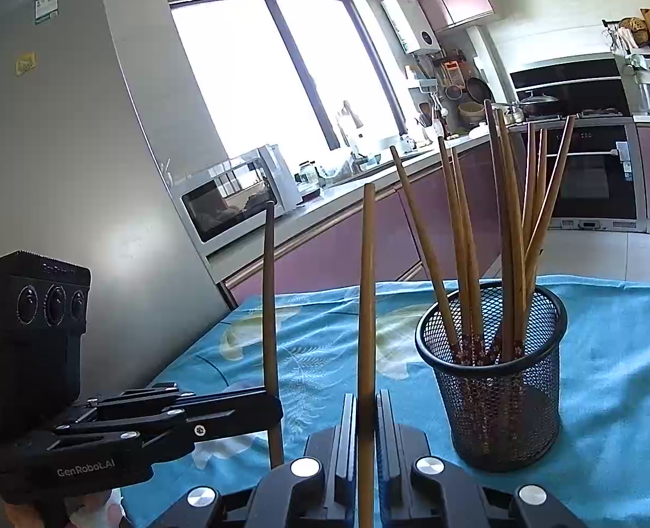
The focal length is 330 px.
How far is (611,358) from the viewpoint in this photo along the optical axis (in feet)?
0.614

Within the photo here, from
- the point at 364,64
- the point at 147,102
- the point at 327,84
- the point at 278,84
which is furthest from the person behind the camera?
the point at 364,64

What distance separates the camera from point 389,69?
7.084 feet

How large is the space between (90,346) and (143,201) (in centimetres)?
30.3

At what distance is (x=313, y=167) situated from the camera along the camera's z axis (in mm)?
1668

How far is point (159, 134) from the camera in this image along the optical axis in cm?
120.4

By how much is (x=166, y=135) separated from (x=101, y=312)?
0.964m

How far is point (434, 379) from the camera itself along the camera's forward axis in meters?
0.272

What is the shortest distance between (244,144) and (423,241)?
1.546 metres

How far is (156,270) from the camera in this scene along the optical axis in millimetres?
622

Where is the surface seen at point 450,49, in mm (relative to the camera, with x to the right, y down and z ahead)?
(990, -1923, 2295)

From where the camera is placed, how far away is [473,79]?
7.551 feet

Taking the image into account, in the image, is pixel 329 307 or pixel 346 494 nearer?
pixel 346 494

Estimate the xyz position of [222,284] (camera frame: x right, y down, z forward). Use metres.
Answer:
(-0.258, 0.044, 0.815)

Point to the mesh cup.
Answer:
[496,375]

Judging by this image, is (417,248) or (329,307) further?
(417,248)

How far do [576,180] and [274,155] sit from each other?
75.89 inches

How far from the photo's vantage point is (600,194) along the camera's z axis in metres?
1.613
